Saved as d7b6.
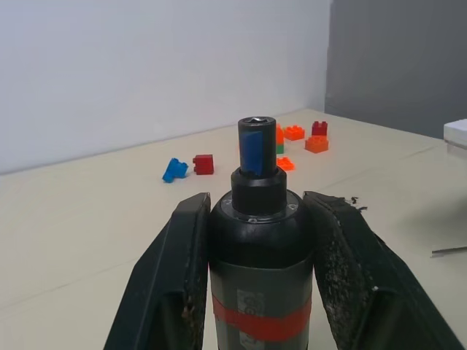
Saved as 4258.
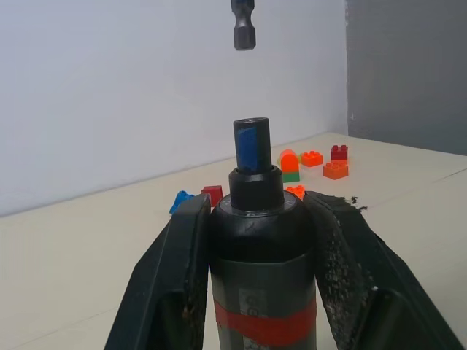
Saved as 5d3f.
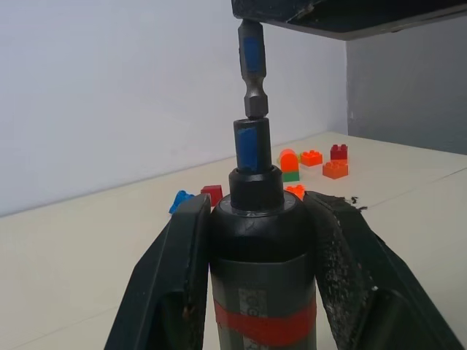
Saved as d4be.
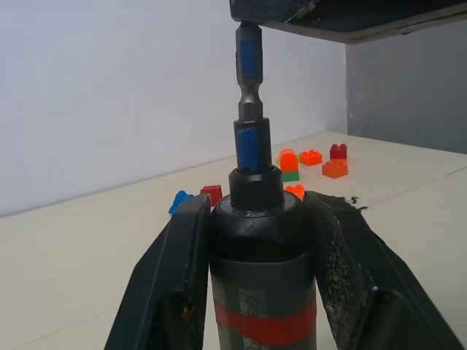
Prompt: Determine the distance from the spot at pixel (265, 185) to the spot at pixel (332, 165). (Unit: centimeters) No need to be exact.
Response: 47

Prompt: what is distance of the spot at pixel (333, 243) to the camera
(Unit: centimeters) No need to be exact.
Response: 7

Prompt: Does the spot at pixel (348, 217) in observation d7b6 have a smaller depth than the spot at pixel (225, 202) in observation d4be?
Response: yes

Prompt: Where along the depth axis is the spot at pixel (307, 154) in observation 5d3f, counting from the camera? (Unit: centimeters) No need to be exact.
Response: 59

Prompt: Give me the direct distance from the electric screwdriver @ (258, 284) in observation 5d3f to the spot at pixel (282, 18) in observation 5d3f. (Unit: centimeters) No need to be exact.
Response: 7

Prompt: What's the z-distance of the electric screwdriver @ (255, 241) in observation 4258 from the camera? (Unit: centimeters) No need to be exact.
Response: 8

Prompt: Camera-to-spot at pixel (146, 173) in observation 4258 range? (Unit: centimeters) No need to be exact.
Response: 68

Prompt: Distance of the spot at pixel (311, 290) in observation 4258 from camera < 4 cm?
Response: no

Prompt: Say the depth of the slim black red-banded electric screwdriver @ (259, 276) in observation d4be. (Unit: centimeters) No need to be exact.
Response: 8

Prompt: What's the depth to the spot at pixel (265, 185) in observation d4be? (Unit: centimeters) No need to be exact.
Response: 8

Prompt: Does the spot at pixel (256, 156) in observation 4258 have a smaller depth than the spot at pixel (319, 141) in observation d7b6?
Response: yes

